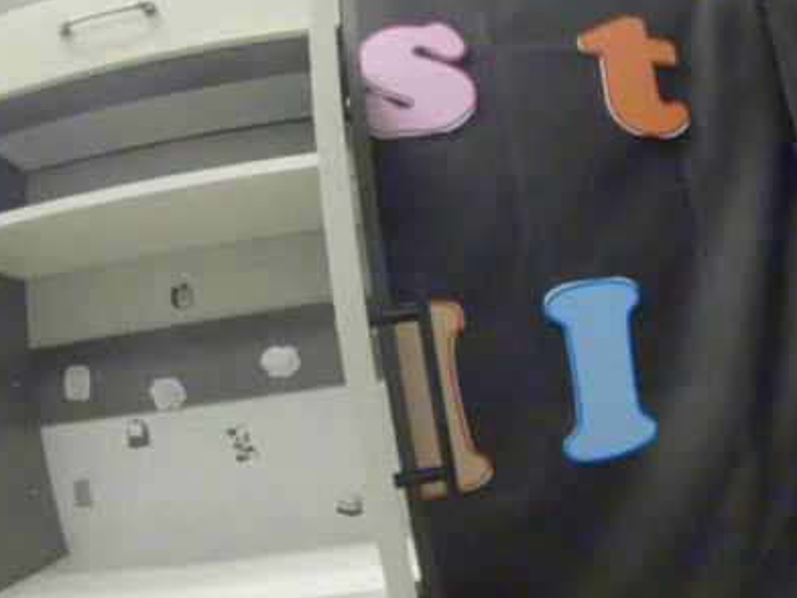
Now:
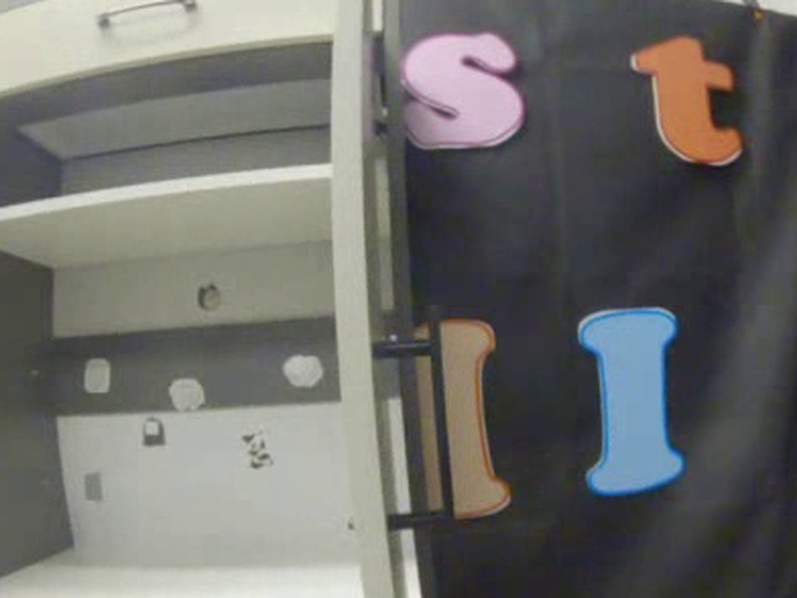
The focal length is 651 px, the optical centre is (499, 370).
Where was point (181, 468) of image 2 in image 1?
[169, 467]
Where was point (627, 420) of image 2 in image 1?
[598, 388]
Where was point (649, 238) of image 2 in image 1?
[606, 212]
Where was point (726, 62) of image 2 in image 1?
[670, 38]
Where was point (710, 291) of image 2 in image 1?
[669, 260]
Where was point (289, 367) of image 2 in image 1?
[267, 358]
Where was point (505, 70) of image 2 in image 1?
[455, 57]
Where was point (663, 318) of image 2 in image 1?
[626, 287]
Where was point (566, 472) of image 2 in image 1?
[543, 443]
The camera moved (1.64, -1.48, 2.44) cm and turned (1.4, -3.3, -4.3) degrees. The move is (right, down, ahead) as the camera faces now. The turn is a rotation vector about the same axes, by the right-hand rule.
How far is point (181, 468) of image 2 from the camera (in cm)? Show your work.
In image 1: (169, 467)
Lens distortion: too large to triangulate
Estimated depth: about 82.0 cm
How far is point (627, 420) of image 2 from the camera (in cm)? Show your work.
In image 1: (598, 388)
Lens distortion: small
With the camera's turn undone = (598, 388) rotated by (-1.4, 3.3, 4.3) degrees = (635, 413)
Shift in x = 635 - 627 = 8 px, too small to triangulate
Estimated depth: about 100.7 cm
